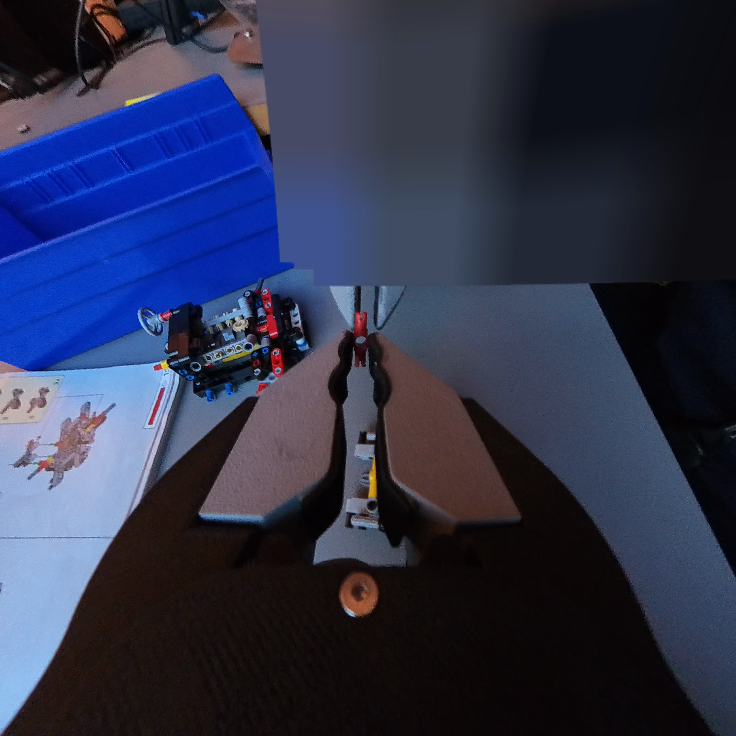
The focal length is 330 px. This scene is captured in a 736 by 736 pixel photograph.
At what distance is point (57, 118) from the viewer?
17.31 inches

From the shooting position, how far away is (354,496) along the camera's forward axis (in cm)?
20.2

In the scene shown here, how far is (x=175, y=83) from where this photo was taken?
0.44 metres

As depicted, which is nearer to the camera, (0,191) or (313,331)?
(313,331)

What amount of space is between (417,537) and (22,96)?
776mm

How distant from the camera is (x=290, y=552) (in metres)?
0.06

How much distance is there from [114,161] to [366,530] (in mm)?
449

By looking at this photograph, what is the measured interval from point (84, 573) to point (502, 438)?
261mm

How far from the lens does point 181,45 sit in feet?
1.73

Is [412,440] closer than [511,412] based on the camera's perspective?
Yes

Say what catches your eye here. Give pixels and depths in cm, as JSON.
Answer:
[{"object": "open booklet", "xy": [58, 440], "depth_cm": 25.0}, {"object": "table", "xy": [500, 398], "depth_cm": 22.1}, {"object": "part-built model", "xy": [234, 348], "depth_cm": 23.6}, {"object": "red peg", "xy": [360, 343], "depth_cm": 14.1}]

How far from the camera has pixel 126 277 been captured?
0.839ft

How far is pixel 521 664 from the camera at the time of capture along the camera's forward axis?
0.04 meters

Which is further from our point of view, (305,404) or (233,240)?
(233,240)

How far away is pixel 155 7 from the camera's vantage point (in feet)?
1.93

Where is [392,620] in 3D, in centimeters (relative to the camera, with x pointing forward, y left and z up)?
(4.7, -0.3, -3.6)

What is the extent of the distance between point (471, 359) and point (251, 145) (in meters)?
0.34

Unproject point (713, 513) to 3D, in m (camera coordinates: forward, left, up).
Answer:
(0.229, -0.238, -0.100)
